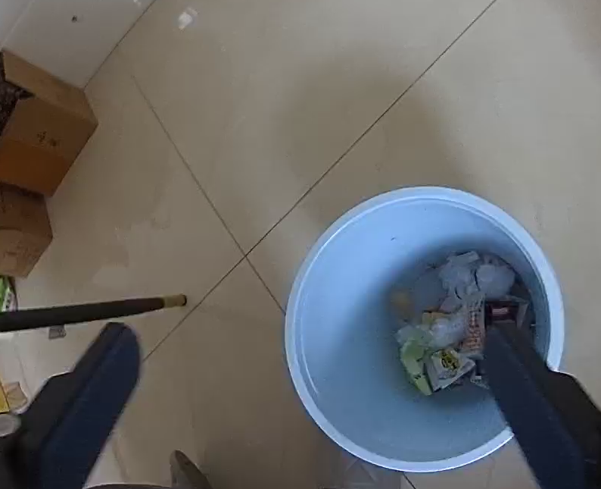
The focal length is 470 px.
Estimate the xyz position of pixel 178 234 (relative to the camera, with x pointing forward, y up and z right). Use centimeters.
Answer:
(88.9, 1.7, -23.8)

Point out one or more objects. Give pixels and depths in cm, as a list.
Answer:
- bin (334, 367): 52.7 cm

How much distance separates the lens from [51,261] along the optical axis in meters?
1.097

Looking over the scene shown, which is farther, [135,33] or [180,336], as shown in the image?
[135,33]

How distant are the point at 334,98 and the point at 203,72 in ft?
1.100

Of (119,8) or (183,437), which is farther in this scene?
(119,8)

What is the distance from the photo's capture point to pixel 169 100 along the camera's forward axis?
973 millimetres

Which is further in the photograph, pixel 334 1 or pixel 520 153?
pixel 334 1

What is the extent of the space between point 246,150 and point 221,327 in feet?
1.059

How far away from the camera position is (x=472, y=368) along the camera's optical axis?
1.916ft

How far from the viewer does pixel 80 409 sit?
0.244ft

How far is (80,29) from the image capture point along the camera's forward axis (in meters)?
1.027

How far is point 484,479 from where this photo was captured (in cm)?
56.6

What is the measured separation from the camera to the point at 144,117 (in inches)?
39.51

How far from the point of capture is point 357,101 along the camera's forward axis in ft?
2.461

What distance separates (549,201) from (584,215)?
0.181 feet

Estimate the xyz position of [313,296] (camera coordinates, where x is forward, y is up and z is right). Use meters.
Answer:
(0.507, -0.056, 0.014)

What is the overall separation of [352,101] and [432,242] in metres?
0.299
